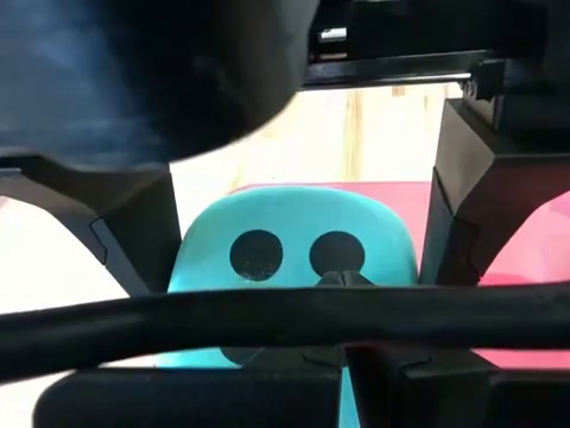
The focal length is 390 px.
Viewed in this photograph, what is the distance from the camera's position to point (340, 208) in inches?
4.80

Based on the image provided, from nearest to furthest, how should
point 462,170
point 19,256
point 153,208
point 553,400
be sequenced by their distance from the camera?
point 553,400, point 462,170, point 153,208, point 19,256

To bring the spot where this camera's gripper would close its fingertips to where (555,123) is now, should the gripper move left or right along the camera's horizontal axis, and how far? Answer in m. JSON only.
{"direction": "right", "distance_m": 0.036}

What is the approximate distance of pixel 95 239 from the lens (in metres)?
0.097

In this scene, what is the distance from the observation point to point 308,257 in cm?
11.6

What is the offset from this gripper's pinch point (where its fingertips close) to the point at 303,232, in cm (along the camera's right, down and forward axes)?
(-1.1, -1.4, 1.2)

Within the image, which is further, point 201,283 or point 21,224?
point 21,224

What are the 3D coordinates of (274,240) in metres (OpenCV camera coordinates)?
(-0.003, 0.008, 0.119)

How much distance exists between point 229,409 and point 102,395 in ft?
0.039

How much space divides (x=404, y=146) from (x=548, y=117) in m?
0.233

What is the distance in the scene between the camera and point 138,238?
103 millimetres

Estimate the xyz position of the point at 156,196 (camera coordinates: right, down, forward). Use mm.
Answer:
(-34, -5, 106)

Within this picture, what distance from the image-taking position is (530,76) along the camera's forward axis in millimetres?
66

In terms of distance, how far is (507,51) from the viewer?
67mm

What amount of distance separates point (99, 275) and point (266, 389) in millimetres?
269

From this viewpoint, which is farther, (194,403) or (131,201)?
(131,201)

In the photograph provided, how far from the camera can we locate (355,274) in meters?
0.102

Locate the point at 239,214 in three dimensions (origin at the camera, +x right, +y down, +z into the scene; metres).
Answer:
(-0.014, 0.000, 0.123)

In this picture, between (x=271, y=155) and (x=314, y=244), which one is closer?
(x=314, y=244)

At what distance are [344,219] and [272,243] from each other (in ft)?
0.078

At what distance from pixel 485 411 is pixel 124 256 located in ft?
0.288

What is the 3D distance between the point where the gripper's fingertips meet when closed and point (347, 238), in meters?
0.016

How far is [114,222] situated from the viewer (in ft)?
0.307

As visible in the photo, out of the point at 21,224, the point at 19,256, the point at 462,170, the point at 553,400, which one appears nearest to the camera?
the point at 553,400

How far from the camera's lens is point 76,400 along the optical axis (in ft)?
0.120

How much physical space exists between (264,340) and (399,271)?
0.233 ft

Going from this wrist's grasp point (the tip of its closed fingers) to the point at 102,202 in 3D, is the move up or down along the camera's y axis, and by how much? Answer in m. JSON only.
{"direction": "up", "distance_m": 0.023}
